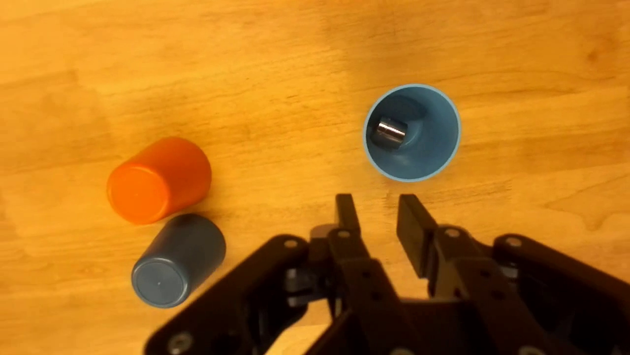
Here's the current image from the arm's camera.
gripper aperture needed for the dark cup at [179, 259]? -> ~2.4 in
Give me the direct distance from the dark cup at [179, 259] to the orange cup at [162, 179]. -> ~2.9 in
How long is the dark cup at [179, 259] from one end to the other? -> ~4.1 in
